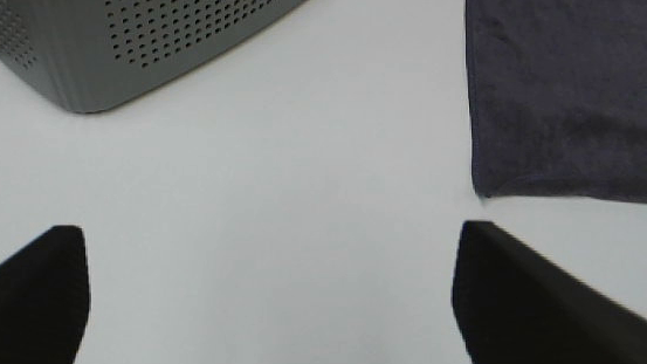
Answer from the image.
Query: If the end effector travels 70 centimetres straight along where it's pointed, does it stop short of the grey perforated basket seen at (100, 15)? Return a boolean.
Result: False
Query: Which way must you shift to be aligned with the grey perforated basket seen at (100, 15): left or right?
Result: left
